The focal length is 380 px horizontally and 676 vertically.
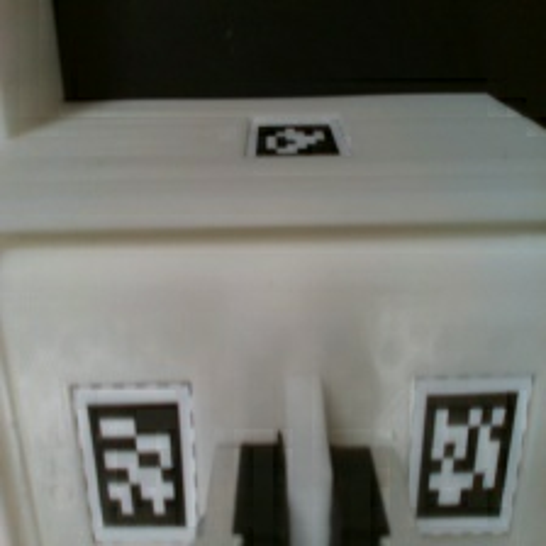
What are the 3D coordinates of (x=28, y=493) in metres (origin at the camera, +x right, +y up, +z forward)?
(-0.048, -0.024, 0.074)

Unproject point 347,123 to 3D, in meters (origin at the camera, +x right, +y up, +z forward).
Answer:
(0.017, 0.019, 0.091)

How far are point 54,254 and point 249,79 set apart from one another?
0.240 feet

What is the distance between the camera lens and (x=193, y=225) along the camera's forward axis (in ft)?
0.206

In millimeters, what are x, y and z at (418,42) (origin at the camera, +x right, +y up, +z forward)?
(44, 40, 121)

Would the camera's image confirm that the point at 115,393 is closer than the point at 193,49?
Yes

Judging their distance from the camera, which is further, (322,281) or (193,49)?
(193,49)

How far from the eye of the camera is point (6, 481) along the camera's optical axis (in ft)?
0.235

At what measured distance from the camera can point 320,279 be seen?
0.249 ft

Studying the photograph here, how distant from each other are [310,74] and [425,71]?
3.6cm

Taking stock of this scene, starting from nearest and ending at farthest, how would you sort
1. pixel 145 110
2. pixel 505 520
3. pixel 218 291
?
pixel 218 291, pixel 505 520, pixel 145 110

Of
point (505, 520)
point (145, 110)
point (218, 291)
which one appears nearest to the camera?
point (218, 291)

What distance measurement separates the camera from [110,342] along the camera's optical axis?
6.7 cm

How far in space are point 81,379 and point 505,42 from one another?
0.129 m

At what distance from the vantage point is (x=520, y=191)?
3.01 inches

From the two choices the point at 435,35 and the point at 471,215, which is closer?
the point at 471,215

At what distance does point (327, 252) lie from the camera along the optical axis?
7.5cm

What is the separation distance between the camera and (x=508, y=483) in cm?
8.8

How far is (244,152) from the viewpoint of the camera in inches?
3.13

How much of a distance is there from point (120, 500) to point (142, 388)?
16 mm

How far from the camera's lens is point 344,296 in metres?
0.077

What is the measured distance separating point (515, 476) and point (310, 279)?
0.180ft
